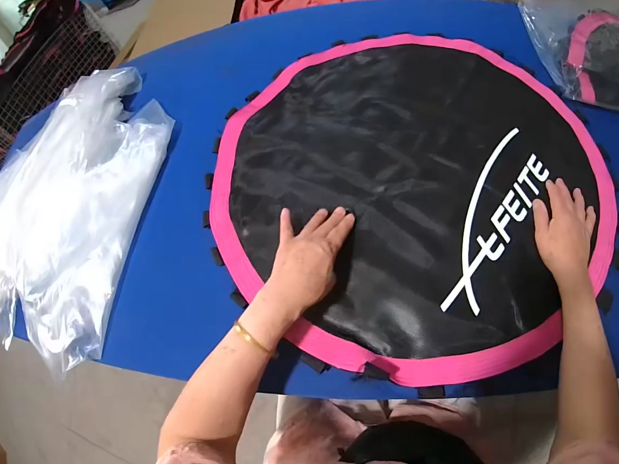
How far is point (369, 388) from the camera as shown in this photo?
0.388 m

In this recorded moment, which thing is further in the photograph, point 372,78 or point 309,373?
point 372,78

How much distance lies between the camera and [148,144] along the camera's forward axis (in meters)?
0.670

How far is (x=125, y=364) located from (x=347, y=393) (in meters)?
0.407

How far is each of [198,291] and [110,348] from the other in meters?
0.227

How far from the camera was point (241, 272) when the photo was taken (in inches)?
19.67

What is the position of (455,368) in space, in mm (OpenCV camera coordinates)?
(186, 172, 371)

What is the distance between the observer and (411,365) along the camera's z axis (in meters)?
0.390

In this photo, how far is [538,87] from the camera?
527 millimetres

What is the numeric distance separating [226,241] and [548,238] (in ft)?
1.604

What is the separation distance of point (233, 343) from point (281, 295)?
0.263ft

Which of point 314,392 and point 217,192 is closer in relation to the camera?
point 314,392

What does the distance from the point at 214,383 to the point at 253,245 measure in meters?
0.238

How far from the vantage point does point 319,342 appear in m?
0.423

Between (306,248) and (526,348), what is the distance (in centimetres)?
32.3

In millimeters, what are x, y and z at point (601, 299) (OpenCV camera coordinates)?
(423, 86, 339)

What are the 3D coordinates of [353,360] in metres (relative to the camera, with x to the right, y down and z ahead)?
(0.054, 0.161, 0.396)

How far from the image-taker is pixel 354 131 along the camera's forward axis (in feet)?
1.955

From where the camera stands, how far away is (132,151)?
0.666m

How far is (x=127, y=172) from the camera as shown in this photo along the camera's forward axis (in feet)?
2.096
